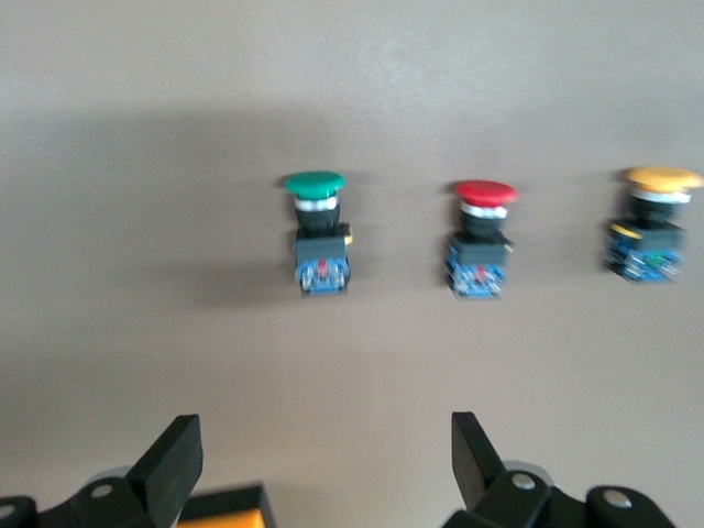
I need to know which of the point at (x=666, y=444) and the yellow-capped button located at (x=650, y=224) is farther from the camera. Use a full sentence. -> Looking at the point at (x=666, y=444) and the yellow-capped button located at (x=650, y=224), the one further back is the point at (x=666, y=444).
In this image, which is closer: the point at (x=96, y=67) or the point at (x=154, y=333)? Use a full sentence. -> Of the point at (x=96, y=67) and the point at (x=154, y=333), nearest the camera position is the point at (x=96, y=67).
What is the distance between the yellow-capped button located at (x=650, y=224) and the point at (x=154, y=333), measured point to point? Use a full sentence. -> A string stretched from the yellow-capped button located at (x=650, y=224) to the point at (x=154, y=333) would measure 14.4 in.
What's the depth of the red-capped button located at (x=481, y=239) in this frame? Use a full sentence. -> The range from the camera to the red-capped button located at (x=481, y=239) is 11.2 in.
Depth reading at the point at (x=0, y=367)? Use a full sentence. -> Measured from the camera, the point at (x=0, y=367) is 12.5 in away.
